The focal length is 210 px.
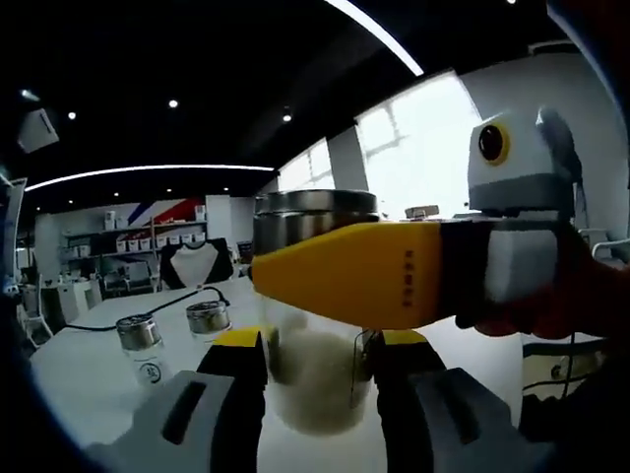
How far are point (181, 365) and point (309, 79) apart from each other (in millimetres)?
2859

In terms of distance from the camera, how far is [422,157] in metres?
2.129

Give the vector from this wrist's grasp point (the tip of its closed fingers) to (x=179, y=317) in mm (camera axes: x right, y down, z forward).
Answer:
(-346, 151, 266)

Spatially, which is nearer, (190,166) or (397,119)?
(397,119)

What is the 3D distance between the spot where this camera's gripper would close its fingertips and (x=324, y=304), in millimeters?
82

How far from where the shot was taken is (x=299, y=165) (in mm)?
3948

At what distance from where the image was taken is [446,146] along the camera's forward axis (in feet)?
6.155

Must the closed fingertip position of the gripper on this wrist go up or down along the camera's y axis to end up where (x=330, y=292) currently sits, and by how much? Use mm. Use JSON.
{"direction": "up", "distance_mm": 37}

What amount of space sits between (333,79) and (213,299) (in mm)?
2731

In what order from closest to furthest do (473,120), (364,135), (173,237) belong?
(473,120) → (364,135) → (173,237)

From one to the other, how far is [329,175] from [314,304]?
135.77 inches

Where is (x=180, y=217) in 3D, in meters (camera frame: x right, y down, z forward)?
(-3.494, -0.452, 4.256)

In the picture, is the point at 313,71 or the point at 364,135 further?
the point at 364,135

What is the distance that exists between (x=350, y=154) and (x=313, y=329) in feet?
10.249

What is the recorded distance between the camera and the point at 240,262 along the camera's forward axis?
2.872 meters

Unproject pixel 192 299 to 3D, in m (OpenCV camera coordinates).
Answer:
(-0.455, 0.224, 0.602)

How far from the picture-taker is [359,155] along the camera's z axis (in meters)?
2.779

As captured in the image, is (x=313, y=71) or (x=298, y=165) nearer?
(x=313, y=71)

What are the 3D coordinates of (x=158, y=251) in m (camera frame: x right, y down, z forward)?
(-3.660, 0.366, 3.588)

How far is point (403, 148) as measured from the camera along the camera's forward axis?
2308mm

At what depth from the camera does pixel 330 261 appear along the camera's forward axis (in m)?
0.048

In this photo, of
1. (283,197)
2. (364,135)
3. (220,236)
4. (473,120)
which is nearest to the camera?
(283,197)

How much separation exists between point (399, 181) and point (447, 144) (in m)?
0.799

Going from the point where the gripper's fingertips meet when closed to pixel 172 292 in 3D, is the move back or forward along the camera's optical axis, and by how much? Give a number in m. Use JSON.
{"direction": "forward", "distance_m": 0.642}

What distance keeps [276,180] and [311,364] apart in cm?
489.1

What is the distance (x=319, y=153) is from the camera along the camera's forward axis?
349.9 cm

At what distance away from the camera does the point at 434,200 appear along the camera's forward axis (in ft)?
6.867
